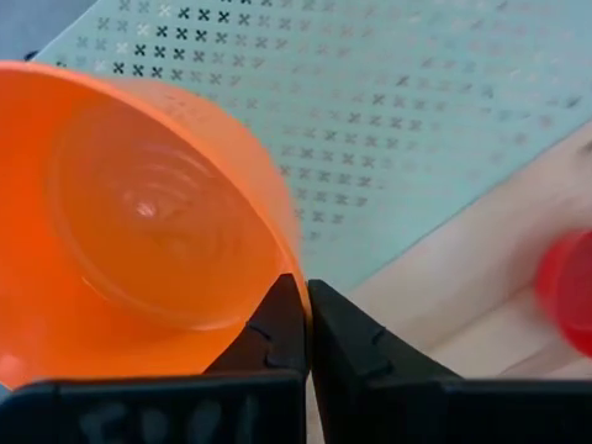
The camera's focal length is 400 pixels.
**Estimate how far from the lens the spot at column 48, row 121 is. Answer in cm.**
Around 12.1 centimeters.

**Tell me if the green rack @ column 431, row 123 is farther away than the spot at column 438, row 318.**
Nope.

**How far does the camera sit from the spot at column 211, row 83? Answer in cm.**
Around 22.5 centimeters.

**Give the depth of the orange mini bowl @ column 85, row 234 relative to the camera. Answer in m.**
Around 0.144 meters.

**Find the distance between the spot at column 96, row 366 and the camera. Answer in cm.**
Around 13.2 centimeters.

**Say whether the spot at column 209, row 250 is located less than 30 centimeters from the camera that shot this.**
Yep.

